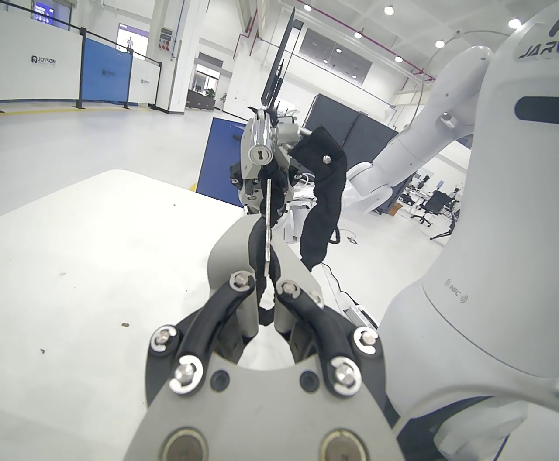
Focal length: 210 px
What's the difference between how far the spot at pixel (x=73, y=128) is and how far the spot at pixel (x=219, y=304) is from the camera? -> About 2.31 metres
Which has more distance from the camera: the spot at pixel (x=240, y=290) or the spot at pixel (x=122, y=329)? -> The spot at pixel (x=122, y=329)
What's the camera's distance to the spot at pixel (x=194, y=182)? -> About 2.37 metres
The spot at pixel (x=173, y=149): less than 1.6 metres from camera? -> No
